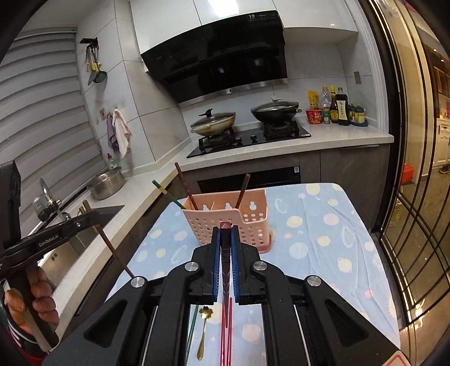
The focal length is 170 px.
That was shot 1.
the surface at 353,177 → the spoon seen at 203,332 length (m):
1.037
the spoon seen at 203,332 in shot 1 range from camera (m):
0.251
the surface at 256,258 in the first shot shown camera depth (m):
0.086
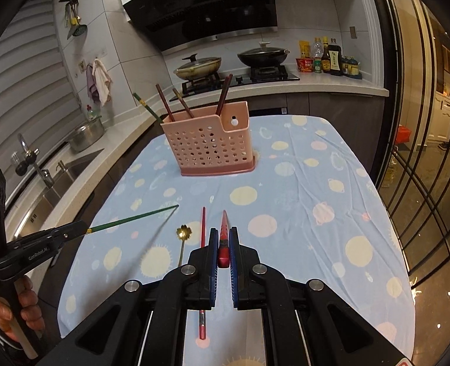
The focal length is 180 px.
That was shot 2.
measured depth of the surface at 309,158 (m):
0.403
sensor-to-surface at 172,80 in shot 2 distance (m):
1.327
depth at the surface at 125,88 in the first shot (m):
0.784
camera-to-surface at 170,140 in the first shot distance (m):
1.198
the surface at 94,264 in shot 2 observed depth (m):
0.290
